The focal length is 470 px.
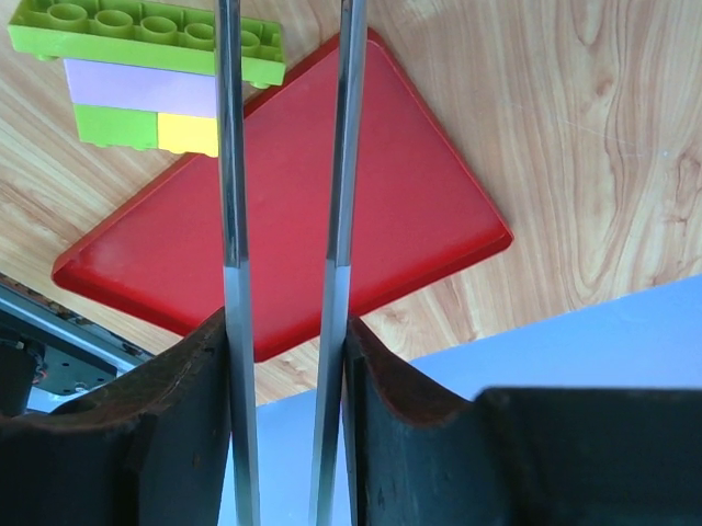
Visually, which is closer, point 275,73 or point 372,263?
point 275,73

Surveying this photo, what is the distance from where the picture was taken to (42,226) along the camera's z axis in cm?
26.0

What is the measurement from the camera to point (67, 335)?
36.3 centimetres

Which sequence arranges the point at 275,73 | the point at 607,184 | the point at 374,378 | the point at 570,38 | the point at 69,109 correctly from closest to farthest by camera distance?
the point at 374,378 → the point at 275,73 → the point at 69,109 → the point at 570,38 → the point at 607,184

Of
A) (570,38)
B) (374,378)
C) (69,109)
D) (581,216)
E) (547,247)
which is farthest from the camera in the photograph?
(547,247)

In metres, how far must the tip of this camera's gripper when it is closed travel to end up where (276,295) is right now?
0.215

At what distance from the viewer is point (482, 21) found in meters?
0.213

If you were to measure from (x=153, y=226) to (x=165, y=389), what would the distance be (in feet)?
0.710

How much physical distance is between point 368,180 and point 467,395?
0.308 m

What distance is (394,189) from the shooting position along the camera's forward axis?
28.8cm

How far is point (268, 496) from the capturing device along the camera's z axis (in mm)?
515

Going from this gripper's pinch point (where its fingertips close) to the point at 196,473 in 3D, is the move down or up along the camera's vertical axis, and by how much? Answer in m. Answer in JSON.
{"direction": "down", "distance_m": 0.025}

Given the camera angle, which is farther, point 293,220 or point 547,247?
point 547,247

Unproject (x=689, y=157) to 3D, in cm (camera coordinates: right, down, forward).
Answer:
(21.0, -6.6, 31.3)

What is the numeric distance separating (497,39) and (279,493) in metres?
0.482

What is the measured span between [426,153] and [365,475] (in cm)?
21.3

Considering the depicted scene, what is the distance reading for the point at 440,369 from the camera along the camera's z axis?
1.698 feet

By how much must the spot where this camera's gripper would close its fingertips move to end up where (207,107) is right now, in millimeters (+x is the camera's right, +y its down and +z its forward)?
(-38, -80, 37)

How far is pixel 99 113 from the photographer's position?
0.583 feet

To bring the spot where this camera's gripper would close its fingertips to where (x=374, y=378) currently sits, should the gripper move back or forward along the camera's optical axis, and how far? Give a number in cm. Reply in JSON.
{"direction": "back", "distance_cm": 5.8}

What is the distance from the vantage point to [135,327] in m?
0.364

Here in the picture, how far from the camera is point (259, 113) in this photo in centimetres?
22.8

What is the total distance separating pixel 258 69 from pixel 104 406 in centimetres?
14.3

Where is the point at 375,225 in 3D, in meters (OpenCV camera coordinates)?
(0.015, -0.025, 0.313)

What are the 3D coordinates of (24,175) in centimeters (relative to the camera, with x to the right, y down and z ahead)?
(-17.1, -4.6, 23.0)

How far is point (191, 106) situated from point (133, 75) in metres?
0.024

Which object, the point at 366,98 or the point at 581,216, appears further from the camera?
the point at 581,216
